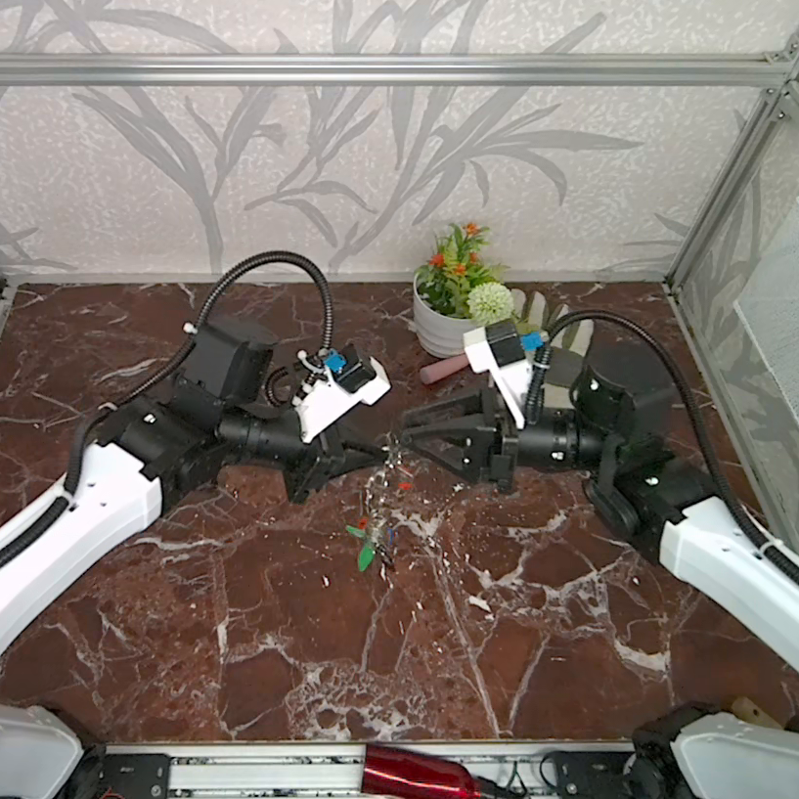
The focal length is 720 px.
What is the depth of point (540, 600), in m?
0.887
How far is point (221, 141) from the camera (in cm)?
108.3
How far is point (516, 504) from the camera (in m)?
0.978
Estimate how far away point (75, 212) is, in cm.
117.6
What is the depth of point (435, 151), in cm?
110.3
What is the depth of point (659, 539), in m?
0.574
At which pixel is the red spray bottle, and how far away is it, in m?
(415, 778), 0.727 m
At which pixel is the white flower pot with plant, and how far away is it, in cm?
(456, 291), 103.0 cm
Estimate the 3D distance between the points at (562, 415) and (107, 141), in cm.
77.2
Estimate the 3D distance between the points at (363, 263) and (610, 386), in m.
0.720
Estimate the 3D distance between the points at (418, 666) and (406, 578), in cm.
10.6
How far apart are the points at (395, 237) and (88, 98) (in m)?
0.533
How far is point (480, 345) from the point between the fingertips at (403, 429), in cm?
12.0
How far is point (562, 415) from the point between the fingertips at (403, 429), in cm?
14.7
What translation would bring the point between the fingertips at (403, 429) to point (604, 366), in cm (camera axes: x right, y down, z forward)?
15.5, -6.4, -9.0
